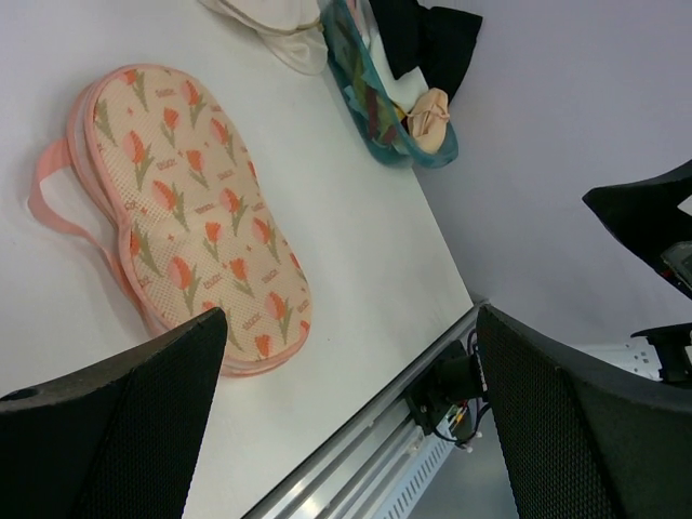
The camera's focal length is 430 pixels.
Need the farther of the spot at pixel (595, 362) and the spot at pixel (411, 297) from the camera. -> The spot at pixel (411, 297).
Give me the difference in range between the spot at pixel (371, 416) and the spot at pixel (31, 375), the first being farther. -> 233 mm.
How far would I have to move to get from the spot at pixel (11, 260) to the spot at pixel (146, 331) in a straight line? -> 107 mm.
farther from camera: the spot at pixel (11, 260) than the spot at pixel (146, 331)? Yes or no? -> No.
